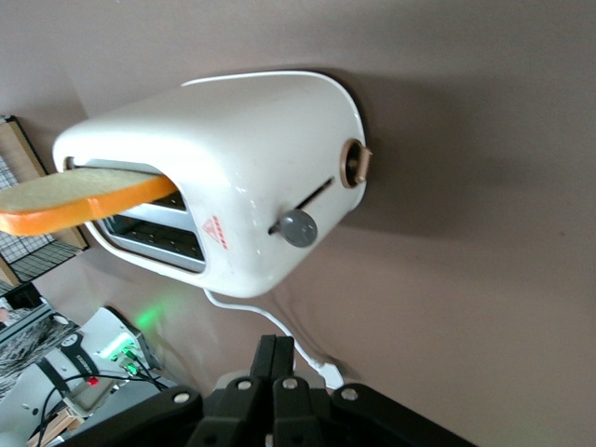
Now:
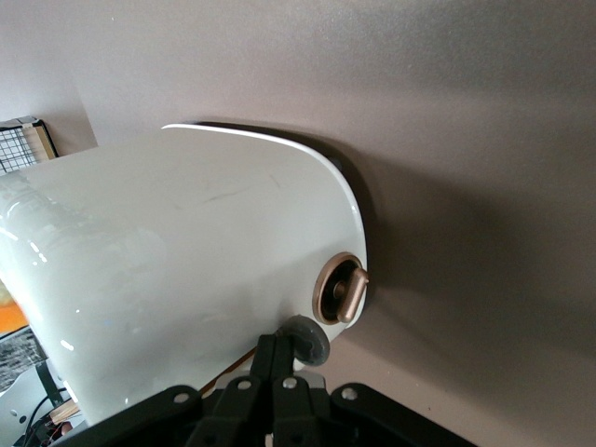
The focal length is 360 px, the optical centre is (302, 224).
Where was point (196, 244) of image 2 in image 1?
[273, 122]
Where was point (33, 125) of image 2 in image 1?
[7, 121]
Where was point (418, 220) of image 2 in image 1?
[397, 112]
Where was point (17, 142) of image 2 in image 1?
out of view
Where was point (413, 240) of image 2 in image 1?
[395, 128]
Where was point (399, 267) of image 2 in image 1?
[386, 152]
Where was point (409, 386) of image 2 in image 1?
[402, 245]
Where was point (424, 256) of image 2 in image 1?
[403, 138]
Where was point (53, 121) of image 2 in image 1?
[30, 113]
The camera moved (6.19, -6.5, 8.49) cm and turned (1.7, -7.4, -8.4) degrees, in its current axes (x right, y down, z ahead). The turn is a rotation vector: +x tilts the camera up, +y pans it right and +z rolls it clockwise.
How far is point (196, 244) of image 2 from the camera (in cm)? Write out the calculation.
Match in image 1: (273, 122)
Lens distortion: small
With the camera's turn undone = (273, 122) rotated by (-1.7, 7.4, 8.4) degrees = (334, 134)
Disparity in x = 334 - 196 = 138 px
Pixels from centre = 334 - 302 = 32 px
Depth = (focal length * move right - pixels from centre * move ahead) / disparity = (360 * 6.19 - 32 * 8.49) / 138 = (2228.4 - 271.68) / 138 = 1956.72 / 138 = 14.2 cm
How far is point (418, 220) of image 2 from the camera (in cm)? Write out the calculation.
Match in image 1: (397, 112)
Lens distortion: small
With the camera's turn undone = (397, 112) rotated by (-1.7, 7.4, 8.4) degrees = (463, 138)
Disparity in y = 138 - 220 = -82 px
Pixels from centre = 138 - 224 = -86 px
Depth = (focal length * move down - pixels from centre * move ahead) / disparity = (360 * (-6.5) - (-86) * 8.49) / (-82) = (-2340 - (-730.14)) / (-82) = -1609.86 / (-82) = 19.6 cm
